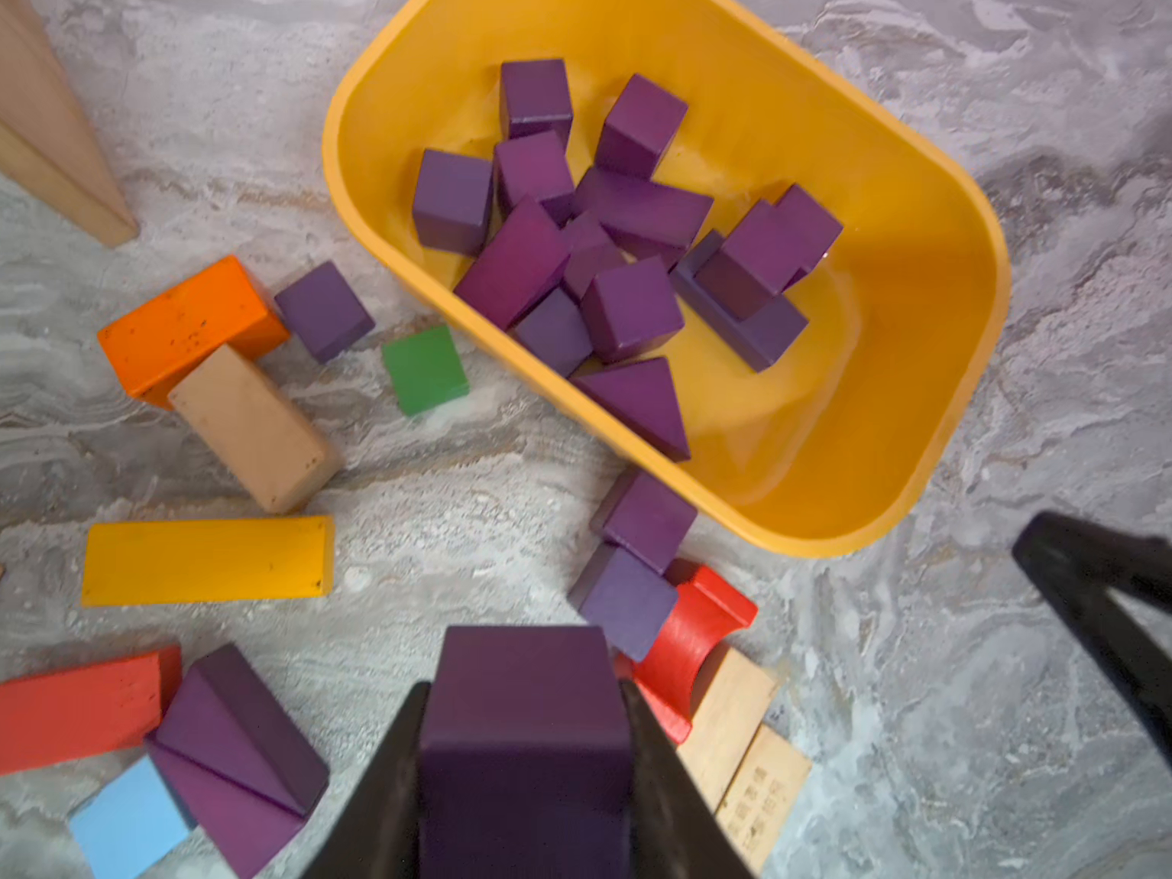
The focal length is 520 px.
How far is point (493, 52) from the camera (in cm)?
23.7
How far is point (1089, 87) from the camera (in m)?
0.29
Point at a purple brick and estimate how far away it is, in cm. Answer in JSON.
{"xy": [645, 116], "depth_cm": 23.0}
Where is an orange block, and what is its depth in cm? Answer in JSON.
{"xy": [212, 310], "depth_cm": 20.4}
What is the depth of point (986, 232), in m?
0.20
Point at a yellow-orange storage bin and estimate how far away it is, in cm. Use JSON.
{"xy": [818, 441], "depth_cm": 23.3}
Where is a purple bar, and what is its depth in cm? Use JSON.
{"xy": [513, 275], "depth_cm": 21.9}
